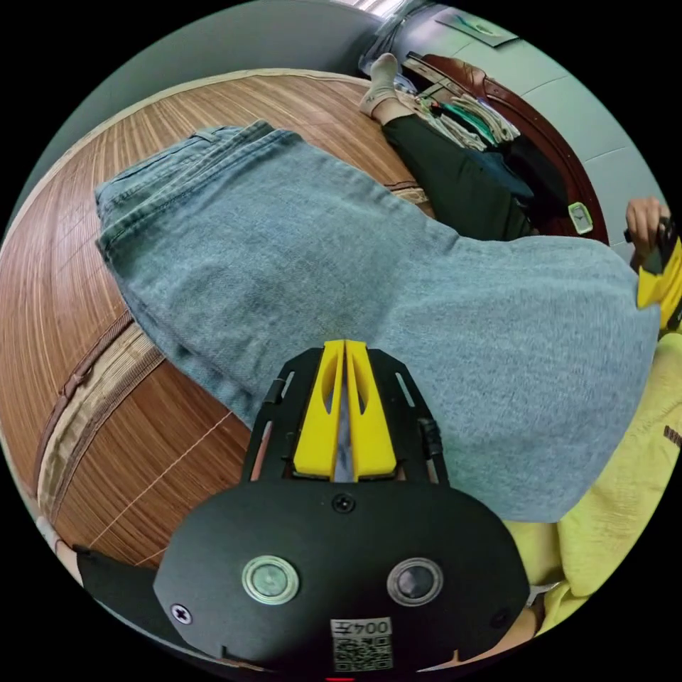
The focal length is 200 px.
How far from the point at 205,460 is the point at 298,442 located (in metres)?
0.14

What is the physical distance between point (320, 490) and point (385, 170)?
450 millimetres

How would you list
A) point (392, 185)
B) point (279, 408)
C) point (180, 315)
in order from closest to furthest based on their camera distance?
1. point (279, 408)
2. point (180, 315)
3. point (392, 185)

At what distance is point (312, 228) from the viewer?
6.82 inches

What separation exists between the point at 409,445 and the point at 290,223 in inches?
7.98

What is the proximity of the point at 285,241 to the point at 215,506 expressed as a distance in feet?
0.61

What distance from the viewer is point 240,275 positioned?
14.4cm

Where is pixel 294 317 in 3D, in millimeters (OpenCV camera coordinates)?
(-40, -24, 161)

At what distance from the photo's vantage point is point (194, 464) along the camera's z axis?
13.1cm

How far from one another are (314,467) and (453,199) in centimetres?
44.0

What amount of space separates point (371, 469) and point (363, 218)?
236 millimetres

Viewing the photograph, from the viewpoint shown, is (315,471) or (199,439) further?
(199,439)

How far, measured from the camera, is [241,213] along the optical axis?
16.2 centimetres

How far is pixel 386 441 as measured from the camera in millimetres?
69

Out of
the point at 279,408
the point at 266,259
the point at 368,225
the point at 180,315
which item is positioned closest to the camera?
the point at 279,408

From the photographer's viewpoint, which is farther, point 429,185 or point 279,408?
point 429,185

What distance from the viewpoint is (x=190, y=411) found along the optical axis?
0.446ft

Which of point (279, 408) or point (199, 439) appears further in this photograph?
point (199, 439)

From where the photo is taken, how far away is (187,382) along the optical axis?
137 mm

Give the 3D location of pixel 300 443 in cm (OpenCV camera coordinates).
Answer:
(-1.5, 3.5, 6.8)

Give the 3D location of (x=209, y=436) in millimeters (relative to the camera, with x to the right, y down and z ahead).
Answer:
(-116, 77, 141)

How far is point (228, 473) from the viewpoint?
144 millimetres

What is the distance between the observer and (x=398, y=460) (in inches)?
2.49
